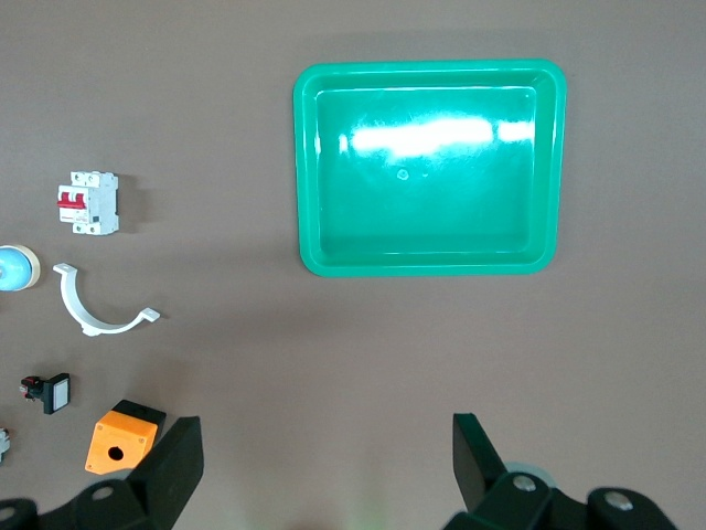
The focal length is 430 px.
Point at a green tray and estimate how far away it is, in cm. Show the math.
Position in the image: (430, 160)
Endpoints: (297, 170), (560, 166)
Span in the image = √((560 − 297)² + (170 − 166)²) = 263 px
True span ≈ 33.1 cm
Distance from the camera = focal length × true span / span in the image = 430 × 33.1 / 263 = 54.1 cm
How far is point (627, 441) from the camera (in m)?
0.629
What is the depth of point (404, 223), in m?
0.574
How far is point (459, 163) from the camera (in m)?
0.557
